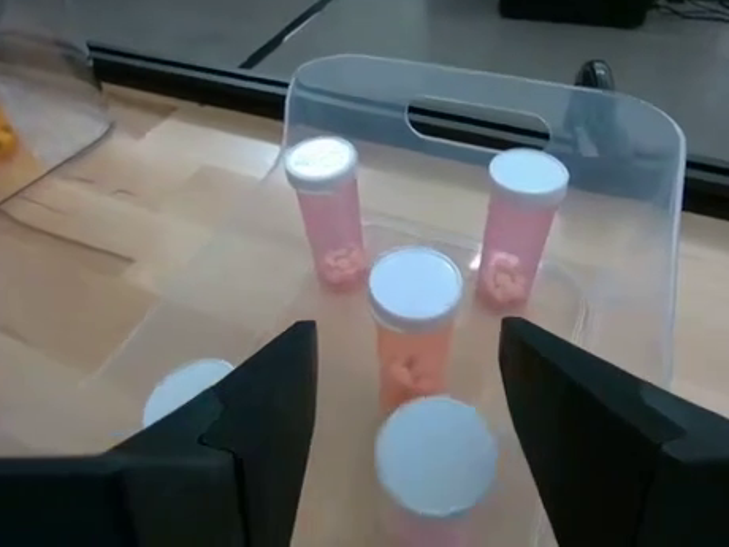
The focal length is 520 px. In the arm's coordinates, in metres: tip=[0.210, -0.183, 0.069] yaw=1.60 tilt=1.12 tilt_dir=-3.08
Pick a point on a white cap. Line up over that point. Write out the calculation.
White cap: at (414, 283)
Spot straight below the gripper: (420, 429)
Gap right in the image: about 0.001 m
Gap up in the image: about 0.036 m
Image right, in the arm's axes = (cos(yaw), sin(yaw)) = (cos(1.60), sin(1.60)) = (-0.029, 1.000)
Image up, in the arm's axes = (-sin(yaw), cos(yaw)) = (-1.000, -0.029)
Move = gap right * image right + gap up * image up = 0.001 * (-0.029, 1.000) + 0.036 * (-1.000, -0.029) = (-0.036, 0.000) m
Target = tip + move = (0.210, -0.183) + (-0.036, 0.000) = (0.174, -0.183) m
Length of the move = sqrt((-0.036)^2 + 0.000^2) = 0.036 m
Lined up before the move (within 0.02 m)? 0.036 >= 0.02, so no
